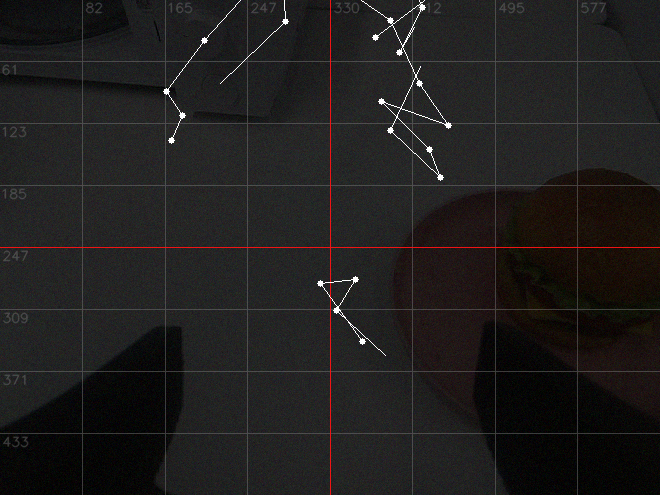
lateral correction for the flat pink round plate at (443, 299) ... right
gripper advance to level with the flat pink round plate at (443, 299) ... 25.0 cm
